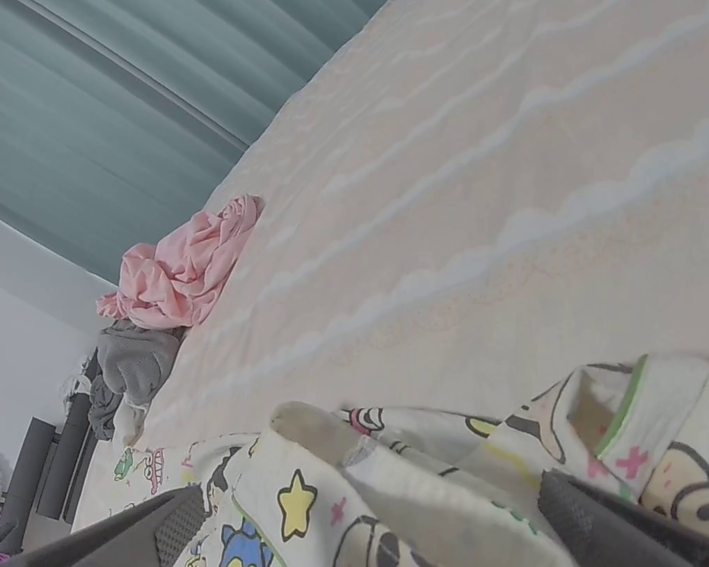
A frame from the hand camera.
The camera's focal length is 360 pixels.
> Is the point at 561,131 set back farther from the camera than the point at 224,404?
no
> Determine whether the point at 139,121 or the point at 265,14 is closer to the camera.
the point at 265,14
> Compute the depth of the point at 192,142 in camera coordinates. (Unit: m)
1.54 metres
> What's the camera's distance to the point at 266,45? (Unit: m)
1.24 metres
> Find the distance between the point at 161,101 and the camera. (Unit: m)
1.39 metres
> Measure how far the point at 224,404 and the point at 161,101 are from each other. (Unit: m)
1.61 metres
